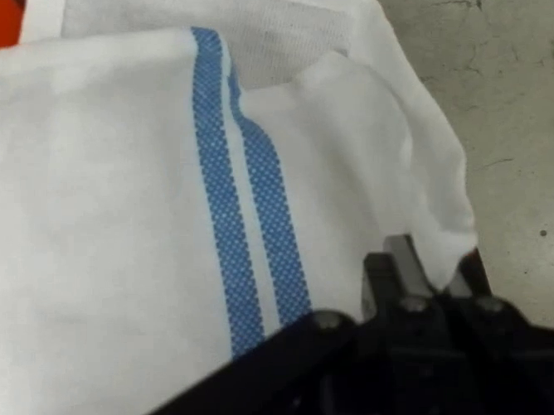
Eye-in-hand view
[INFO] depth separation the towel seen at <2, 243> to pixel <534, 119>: 0.802 metres
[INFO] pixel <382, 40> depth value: 0.224 metres
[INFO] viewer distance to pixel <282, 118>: 0.216 metres
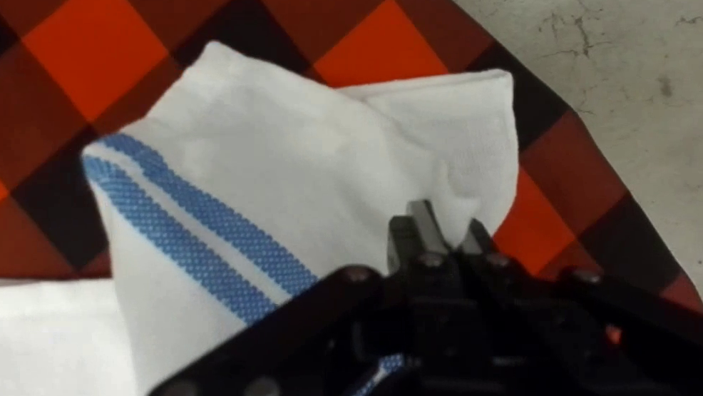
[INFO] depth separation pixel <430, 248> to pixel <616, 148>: 0.822 metres
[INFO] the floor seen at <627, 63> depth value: 0.950 metres
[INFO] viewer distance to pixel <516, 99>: 0.208 metres
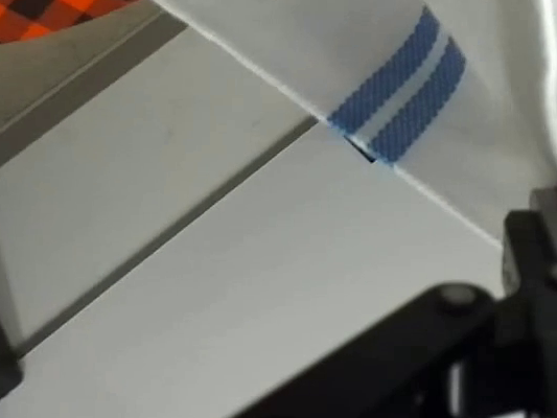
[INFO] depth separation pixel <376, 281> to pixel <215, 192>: 0.242 metres
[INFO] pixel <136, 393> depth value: 1.552 metres
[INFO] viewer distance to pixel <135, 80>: 1.938 metres
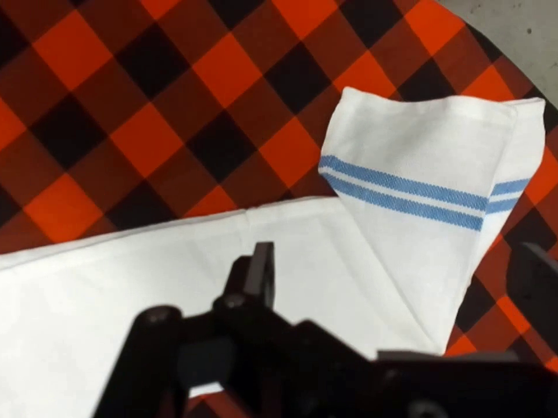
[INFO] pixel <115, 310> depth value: 0.332 metres
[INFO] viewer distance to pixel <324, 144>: 0.341 metres
